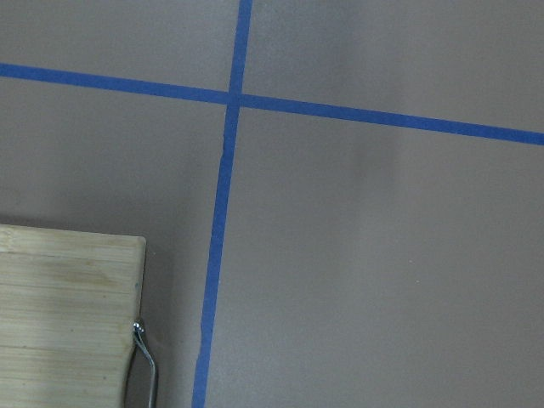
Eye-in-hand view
1. Need depth of the spot at (x=72, y=93) from the camera. Use mm. Number only.
307
2. how far away is the spot at (x=222, y=127) from the camera in this shot
Use mm. Number only.
315
3. From this vantage point, how far off is the spot at (x=123, y=269), in mm? Number only.
290
4. What's the depth of the spot at (x=257, y=165) in this frame, in mm? Number only.
317
5. What's the depth to the spot at (x=332, y=176), in mm? Number only.
321
6. Say how far the spot at (x=123, y=269) is from the spot at (x=332, y=176). Use mm. Number only.
177
